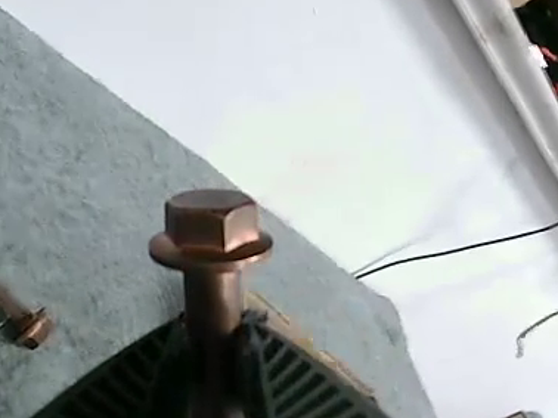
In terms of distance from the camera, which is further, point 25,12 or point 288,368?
point 25,12

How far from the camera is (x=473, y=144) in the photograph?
2.363ft

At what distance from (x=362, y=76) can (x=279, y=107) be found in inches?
3.02

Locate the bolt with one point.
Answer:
[211,237]

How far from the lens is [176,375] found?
4.77 inches

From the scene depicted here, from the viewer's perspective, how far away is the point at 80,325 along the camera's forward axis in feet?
1.036

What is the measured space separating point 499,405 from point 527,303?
28.5 centimetres

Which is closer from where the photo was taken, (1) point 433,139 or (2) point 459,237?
(1) point 433,139

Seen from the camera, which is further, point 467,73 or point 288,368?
point 467,73

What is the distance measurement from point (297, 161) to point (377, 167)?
0.094 m

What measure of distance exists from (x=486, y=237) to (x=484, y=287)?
0.267 feet

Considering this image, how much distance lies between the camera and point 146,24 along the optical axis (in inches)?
19.12

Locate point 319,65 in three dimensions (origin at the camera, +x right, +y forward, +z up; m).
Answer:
(0.033, 0.573, 0.120)

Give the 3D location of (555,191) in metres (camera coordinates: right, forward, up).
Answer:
(0.327, 0.832, 0.020)

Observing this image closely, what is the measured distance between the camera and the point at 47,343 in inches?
11.30

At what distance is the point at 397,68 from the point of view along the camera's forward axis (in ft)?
1.992

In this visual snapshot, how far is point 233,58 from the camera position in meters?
0.535

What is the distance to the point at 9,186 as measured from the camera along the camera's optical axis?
33.5cm
